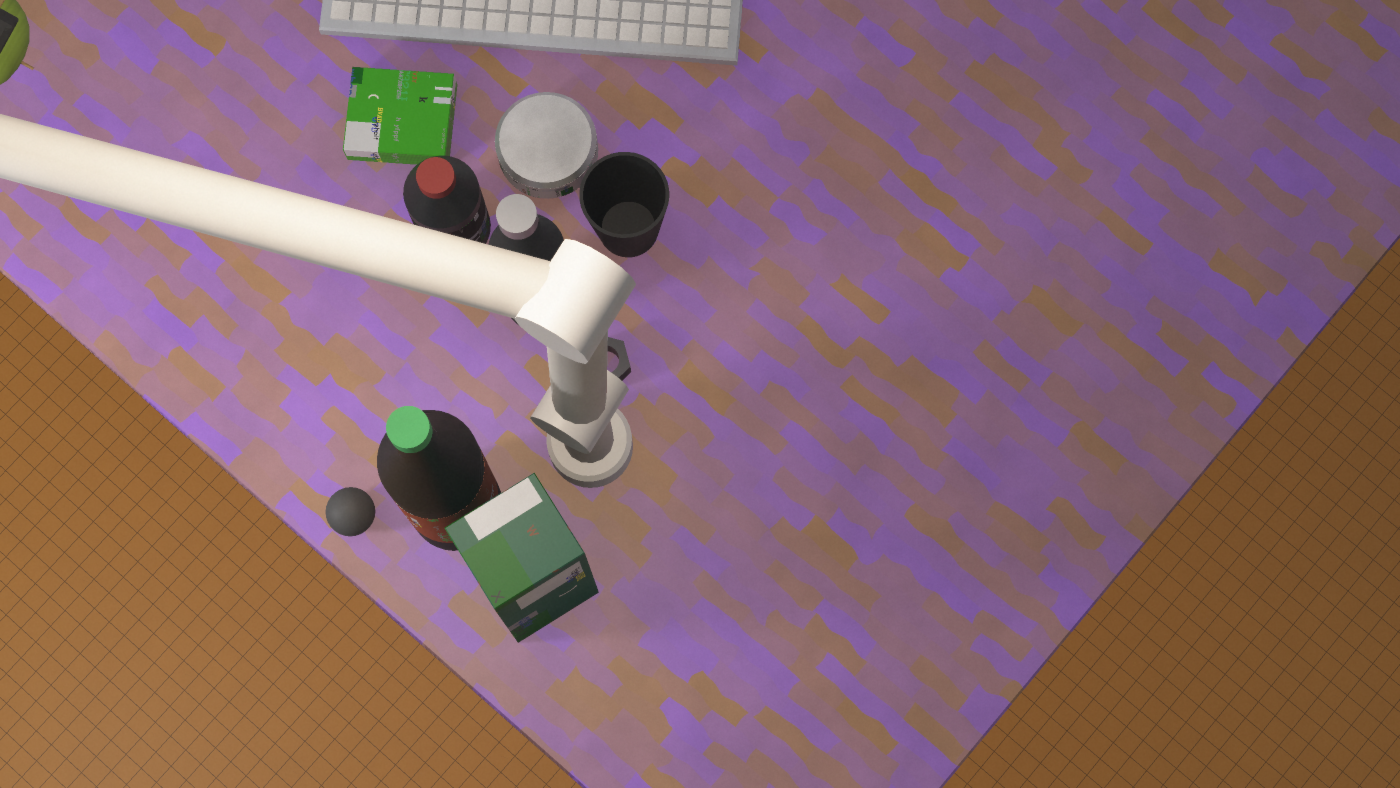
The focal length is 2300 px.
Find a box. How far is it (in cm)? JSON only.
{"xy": [524, 557], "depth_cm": 166.1}
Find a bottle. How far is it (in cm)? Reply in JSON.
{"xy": [433, 471], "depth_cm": 164.9}
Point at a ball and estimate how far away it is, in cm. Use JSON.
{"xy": [350, 511], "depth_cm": 183.5}
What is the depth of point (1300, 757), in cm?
246.5
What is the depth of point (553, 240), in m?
1.760
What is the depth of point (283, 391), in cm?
189.8
